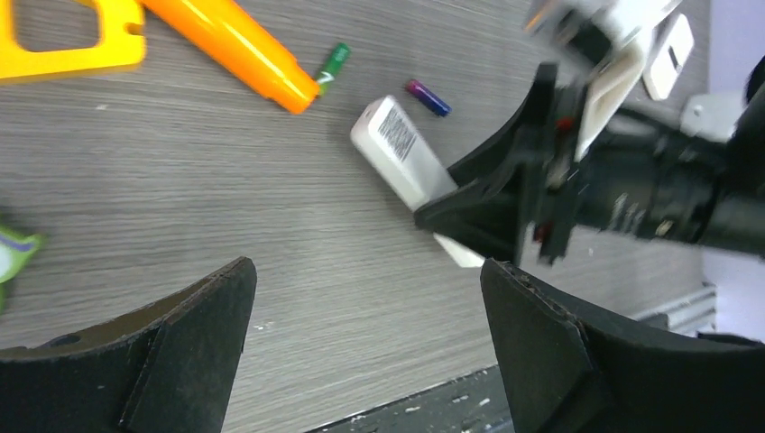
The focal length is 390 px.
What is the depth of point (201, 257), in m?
0.235
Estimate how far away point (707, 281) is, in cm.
68.2
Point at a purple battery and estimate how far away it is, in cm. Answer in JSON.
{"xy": [420, 92], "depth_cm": 30.9}
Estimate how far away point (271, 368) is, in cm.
26.1
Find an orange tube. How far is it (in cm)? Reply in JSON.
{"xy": [214, 23], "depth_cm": 20.5}
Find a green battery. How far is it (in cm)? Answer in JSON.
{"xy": [341, 53], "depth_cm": 26.9}
